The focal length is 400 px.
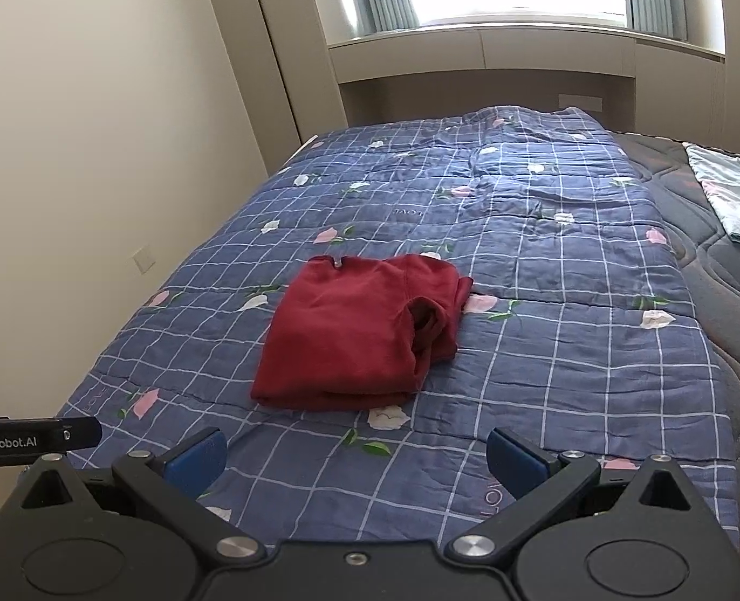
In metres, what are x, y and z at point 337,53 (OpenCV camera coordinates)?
(-0.141, -1.173, 1.641)

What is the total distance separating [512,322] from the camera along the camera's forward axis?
0.480m

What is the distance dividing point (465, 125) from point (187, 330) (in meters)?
1.039

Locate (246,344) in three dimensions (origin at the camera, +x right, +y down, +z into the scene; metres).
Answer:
(-0.180, 0.062, 0.564)

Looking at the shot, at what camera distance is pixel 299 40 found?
5.339 feet

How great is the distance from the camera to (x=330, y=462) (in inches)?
15.27

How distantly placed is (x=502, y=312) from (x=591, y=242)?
0.767ft

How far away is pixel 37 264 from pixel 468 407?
1.375 meters

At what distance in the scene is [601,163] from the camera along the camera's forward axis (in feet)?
2.596

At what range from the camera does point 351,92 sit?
1.862m

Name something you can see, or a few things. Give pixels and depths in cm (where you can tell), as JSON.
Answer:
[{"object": "light blue cloth", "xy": [734, 199]}, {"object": "quilt", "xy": [568, 285], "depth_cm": 51.4}, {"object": "window sill", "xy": [513, 42]}]

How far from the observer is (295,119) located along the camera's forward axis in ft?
6.322

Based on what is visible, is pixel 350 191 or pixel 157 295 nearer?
pixel 157 295

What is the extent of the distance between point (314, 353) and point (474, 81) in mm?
2037

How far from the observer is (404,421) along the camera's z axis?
40.6 centimetres

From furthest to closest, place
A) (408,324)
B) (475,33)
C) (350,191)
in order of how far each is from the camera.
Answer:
(475,33) > (350,191) > (408,324)

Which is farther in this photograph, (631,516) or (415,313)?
(415,313)

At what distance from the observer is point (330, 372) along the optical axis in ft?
1.389
